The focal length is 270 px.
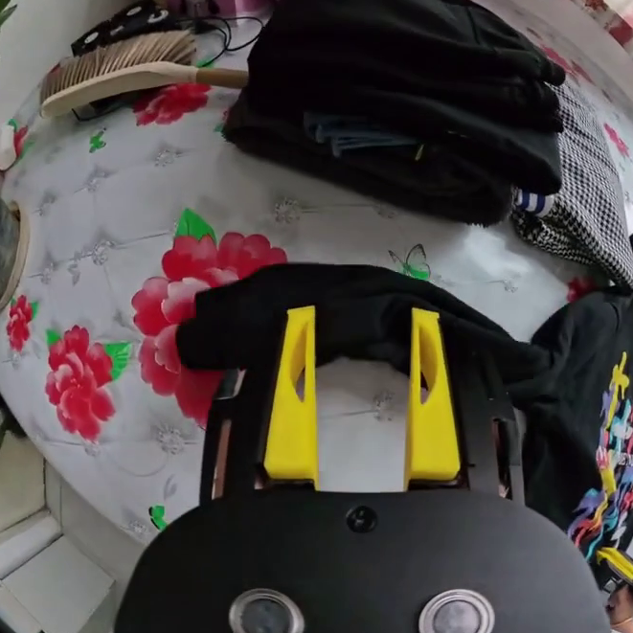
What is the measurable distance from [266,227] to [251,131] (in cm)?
11.0

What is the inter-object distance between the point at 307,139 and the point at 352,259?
13.1 centimetres

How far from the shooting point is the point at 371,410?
253mm

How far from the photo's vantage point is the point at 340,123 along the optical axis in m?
0.21

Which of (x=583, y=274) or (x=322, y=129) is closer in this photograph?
(x=322, y=129)

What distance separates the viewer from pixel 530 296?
0.910 feet

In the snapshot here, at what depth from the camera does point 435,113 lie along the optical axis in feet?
0.55

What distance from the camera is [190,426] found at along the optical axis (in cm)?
24.3

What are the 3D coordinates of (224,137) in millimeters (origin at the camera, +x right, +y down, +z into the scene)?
(-122, -214, 281)

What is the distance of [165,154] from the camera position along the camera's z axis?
0.906ft

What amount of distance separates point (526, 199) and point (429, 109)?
18.8 centimetres

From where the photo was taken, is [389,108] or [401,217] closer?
[389,108]

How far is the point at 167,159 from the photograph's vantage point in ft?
0.90

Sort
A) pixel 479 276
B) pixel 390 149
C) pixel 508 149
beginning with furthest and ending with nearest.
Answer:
pixel 479 276 > pixel 390 149 > pixel 508 149

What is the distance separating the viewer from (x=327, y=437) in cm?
24.8

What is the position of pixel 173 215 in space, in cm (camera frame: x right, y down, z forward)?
(-16.1, -10.7, 26.7)

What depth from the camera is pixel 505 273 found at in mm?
279

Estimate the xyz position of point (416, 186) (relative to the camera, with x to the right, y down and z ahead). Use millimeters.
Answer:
(99, -136, 246)

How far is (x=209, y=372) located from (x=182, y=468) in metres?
0.11

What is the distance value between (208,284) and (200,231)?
59 millimetres

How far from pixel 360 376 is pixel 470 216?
215 millimetres

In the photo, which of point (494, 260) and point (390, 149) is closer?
point (390, 149)

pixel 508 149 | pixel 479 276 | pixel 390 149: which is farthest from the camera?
pixel 479 276
